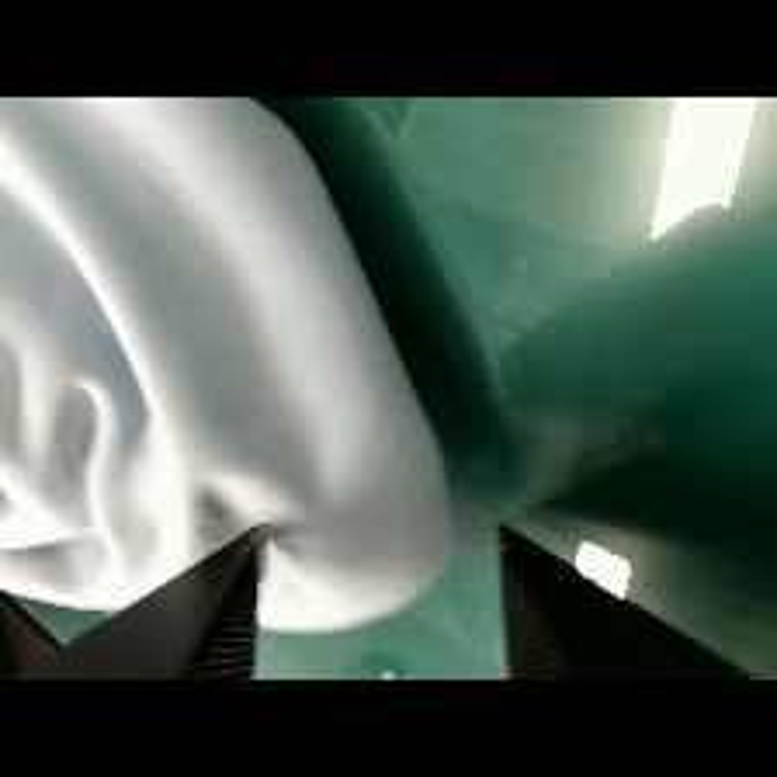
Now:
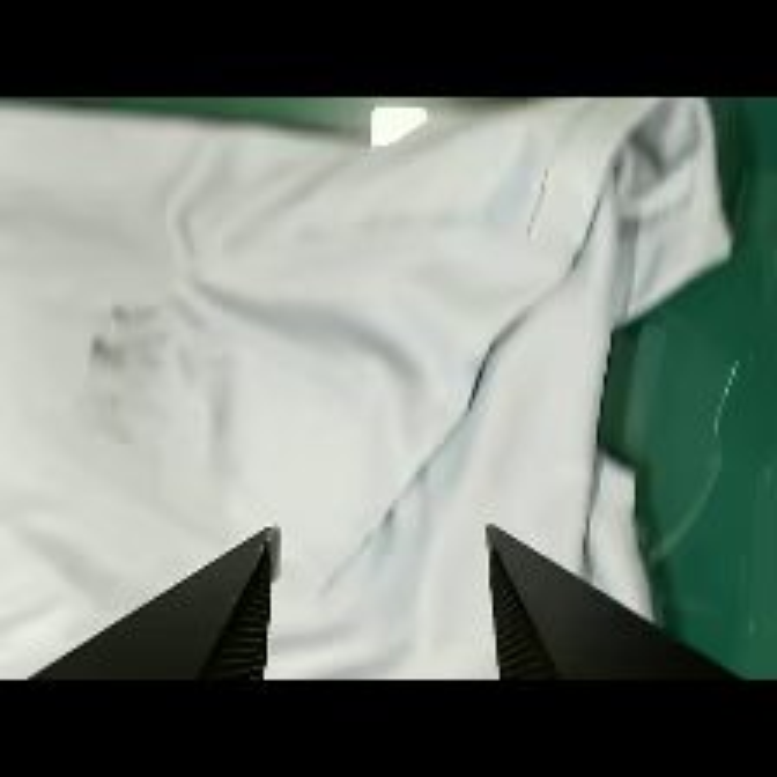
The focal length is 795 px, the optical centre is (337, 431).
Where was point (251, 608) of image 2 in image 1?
on the gripper
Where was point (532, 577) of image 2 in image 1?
on the gripper
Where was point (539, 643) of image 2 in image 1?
on the gripper
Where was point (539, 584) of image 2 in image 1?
on the gripper
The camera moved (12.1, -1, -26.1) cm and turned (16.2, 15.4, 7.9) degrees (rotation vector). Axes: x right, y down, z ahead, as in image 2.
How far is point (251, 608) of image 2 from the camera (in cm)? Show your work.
Match in image 1: it moves with the camera, so can't triangulate
Depth: about 14.5 cm
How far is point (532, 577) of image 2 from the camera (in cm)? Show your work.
Match in image 1: it moves with the camera, so can't triangulate
Depth: about 13.7 cm
